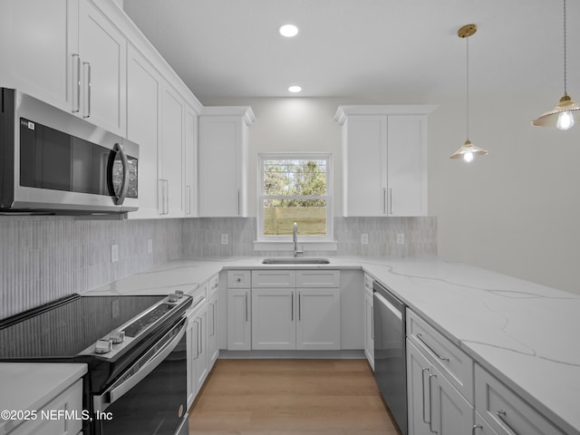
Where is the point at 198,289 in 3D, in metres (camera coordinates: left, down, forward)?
(0.64, 0.51, 2.30)

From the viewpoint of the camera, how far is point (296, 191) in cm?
373

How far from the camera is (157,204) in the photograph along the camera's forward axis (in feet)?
7.57

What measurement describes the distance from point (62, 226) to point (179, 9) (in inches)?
59.5

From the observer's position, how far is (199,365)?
2.34m

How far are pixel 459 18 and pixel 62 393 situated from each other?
2864 millimetres

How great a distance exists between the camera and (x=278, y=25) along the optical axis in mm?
2271

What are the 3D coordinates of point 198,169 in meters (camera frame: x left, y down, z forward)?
(0.93, -0.48, 3.32)

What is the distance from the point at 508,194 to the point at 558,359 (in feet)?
9.90

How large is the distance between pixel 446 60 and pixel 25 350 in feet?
11.0

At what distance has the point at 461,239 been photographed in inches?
142

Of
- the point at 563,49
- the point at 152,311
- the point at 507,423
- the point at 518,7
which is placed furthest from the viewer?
the point at 563,49

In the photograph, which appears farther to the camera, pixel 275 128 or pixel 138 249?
pixel 275 128

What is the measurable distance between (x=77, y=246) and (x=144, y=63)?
1188mm

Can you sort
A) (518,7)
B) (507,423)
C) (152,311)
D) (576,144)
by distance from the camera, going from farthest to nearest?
(576,144) → (518,7) → (152,311) → (507,423)

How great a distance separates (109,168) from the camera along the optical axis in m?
1.43

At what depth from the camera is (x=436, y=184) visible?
362cm

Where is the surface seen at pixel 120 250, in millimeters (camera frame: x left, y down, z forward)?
(1224, 238, 2363)

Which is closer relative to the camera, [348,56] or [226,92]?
[348,56]

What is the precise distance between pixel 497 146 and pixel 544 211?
86 centimetres

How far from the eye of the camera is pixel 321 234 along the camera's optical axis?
12.1ft

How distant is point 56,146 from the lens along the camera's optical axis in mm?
1113

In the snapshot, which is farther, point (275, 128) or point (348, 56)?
point (275, 128)
